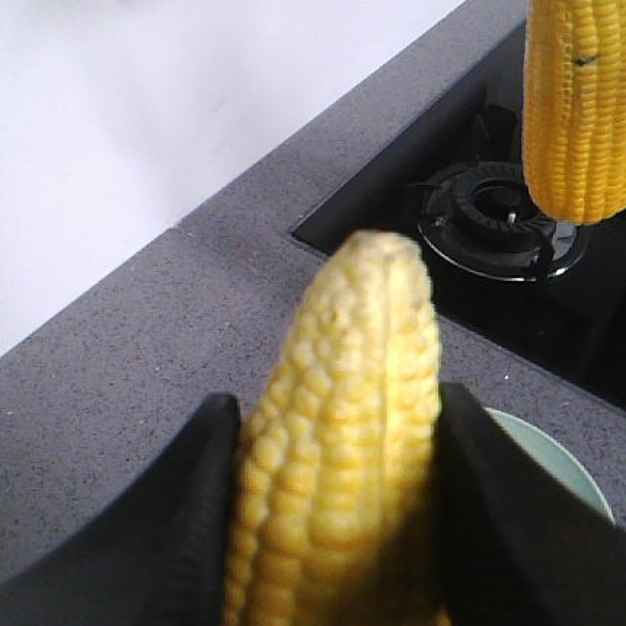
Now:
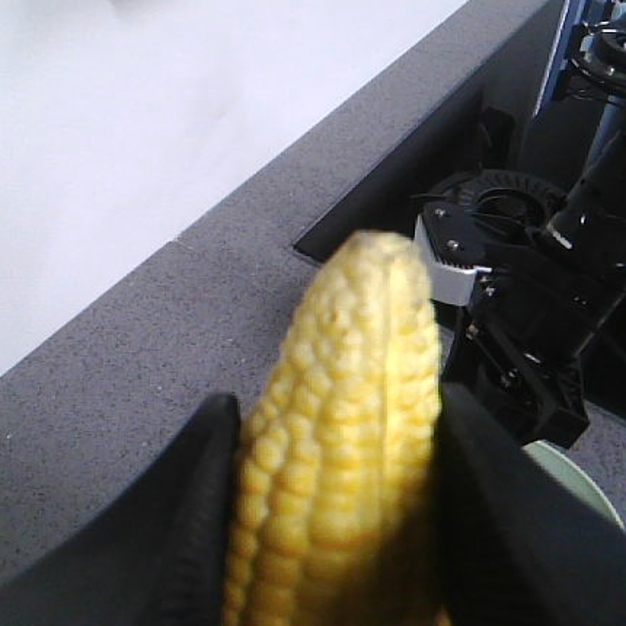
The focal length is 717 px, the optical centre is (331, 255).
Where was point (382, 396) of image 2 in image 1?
moved
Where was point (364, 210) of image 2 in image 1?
[363, 198]
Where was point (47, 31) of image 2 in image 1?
[50, 17]
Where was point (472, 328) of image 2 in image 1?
moved
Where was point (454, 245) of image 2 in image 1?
moved
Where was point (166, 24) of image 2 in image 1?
[167, 12]
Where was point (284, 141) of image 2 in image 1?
[285, 132]
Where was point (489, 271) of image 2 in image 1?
moved
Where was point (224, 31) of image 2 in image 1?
[225, 21]
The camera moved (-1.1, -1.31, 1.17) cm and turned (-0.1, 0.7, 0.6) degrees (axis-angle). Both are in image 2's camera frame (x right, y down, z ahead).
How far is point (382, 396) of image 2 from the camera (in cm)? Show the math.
Match in image 1: it moved, so can't triangulate
Depth ≈ 9.6 cm
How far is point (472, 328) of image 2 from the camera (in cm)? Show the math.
Match in image 1: it moved, so can't triangulate
Depth ≈ 42.4 cm
